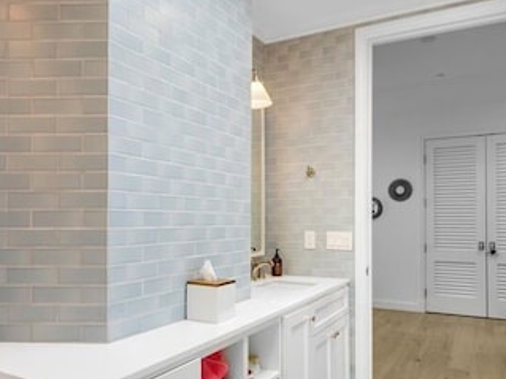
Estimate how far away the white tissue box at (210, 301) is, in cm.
172.2
